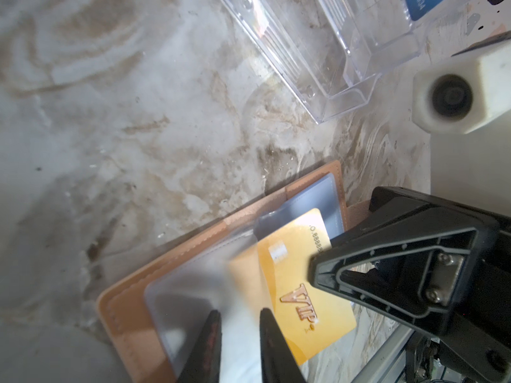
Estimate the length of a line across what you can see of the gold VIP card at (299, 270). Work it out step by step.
Physical size ≈ 7.4 cm
Opposite edges: (284, 226), (325, 347)
Apparent size = √((325 - 284)² + (347 - 226)²) = 128 px
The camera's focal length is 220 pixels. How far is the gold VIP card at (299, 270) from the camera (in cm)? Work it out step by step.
Depth = focal length · physical size / apparent size = 220 · 7.4 / 128 = 12.7 cm
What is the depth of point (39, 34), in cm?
6.6
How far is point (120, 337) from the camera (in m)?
0.083
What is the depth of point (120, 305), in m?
0.082
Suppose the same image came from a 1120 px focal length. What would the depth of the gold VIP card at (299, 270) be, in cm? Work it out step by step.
Depth = focal length · physical size / apparent size = 1120 · 7.4 / 128 = 64.8 cm
